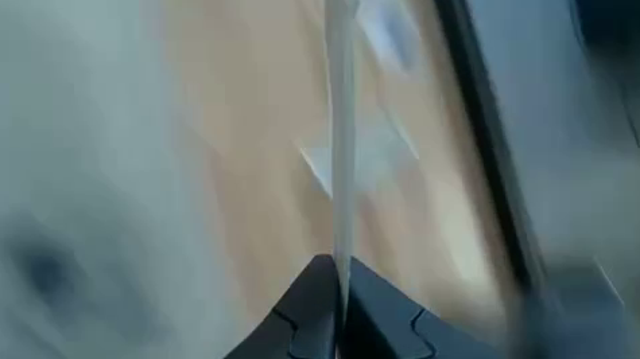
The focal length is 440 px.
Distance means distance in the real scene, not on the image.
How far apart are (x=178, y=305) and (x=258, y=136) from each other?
11.1 centimetres

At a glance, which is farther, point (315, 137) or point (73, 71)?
point (315, 137)

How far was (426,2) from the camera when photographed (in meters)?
0.392

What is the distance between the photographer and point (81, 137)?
21.8 centimetres

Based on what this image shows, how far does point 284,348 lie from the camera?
0.202ft

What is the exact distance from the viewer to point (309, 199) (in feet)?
0.931

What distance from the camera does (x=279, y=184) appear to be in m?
0.275

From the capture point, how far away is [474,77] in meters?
0.387

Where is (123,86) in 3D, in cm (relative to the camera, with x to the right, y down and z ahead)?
(-10.7, -5.0, 23.5)

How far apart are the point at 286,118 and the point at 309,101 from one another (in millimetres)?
23

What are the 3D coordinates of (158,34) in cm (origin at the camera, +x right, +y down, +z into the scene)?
(-9.3, -8.4, 25.3)

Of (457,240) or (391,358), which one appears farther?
(457,240)

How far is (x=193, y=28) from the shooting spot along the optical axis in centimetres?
26.5

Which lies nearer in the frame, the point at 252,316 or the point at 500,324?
the point at 252,316

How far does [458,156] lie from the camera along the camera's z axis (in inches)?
14.65

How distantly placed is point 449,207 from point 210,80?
206 mm

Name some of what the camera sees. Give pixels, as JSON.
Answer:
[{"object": "thin white packet", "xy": [340, 114]}]

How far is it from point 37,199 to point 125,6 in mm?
119
